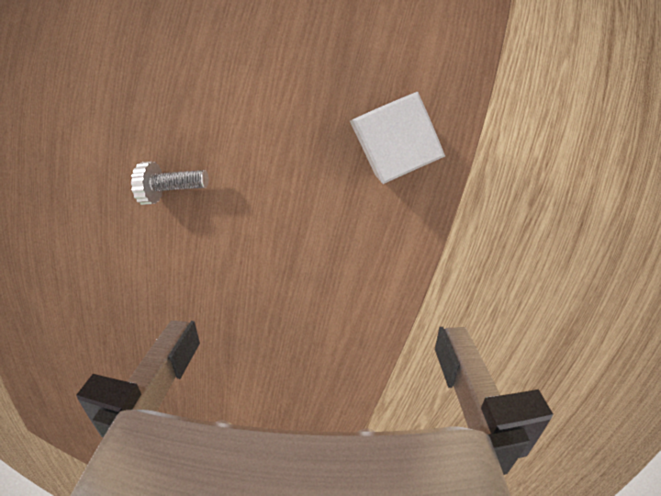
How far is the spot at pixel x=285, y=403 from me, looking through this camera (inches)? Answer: Approximately 11.1 in.
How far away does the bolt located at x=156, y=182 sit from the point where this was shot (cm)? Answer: Approximately 19.0 cm.
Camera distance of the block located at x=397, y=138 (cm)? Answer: Approximately 16.3 cm.
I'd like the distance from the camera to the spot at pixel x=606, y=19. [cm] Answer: Approximately 71.1 cm.
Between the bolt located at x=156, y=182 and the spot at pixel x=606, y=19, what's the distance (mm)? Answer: Approximately 1497 mm.
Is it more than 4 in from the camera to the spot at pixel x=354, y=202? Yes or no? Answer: Yes.
